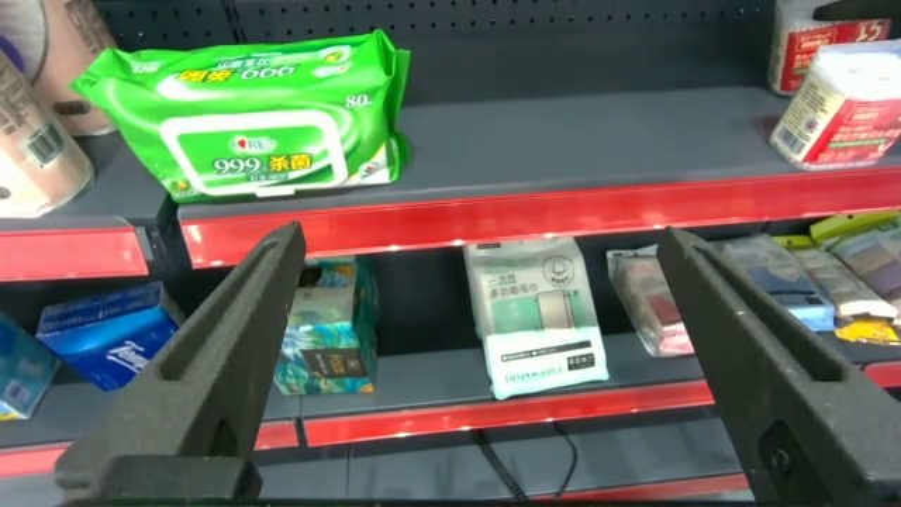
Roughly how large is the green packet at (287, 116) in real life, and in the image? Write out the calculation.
Physical size: about 19.0 cm
Endpoints: (119, 128), (398, 109)
Size in the image = sqrt((398 - 119)^2 + (128 - 109)^2) = 280 px
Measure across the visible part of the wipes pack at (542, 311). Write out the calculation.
Physical size: about 17.9 cm
Endpoints: (477, 324), (592, 302)
Size in the image = sqrt((592 - 477)^2 + (324 - 302)^2) = 117 px
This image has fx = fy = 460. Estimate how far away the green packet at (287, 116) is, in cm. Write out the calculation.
Distance from the camera = focal length * physical size / size in the image = 460 * 19.0 / 280 = 31.2 cm
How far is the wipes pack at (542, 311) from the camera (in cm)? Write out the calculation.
Distance from the camera = focal length * physical size / size in the image = 460 * 17.9 / 117 = 70.4 cm
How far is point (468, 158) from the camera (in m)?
0.40
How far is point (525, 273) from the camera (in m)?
0.70
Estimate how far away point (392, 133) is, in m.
0.35
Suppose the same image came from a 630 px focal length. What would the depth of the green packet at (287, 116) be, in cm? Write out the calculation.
Distance from the camera = focal length * physical size / size in the image = 630 * 19.0 / 280 = 42.8 cm
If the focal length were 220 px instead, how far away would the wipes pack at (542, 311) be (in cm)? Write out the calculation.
Distance from the camera = focal length * physical size / size in the image = 220 * 17.9 / 117 = 33.7 cm
